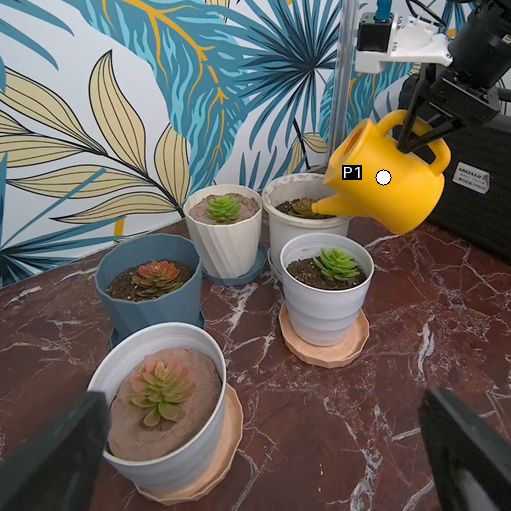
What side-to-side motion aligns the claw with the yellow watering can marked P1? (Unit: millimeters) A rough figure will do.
right 143 mm
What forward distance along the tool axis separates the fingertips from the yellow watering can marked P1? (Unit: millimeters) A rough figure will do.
roughly 308 mm
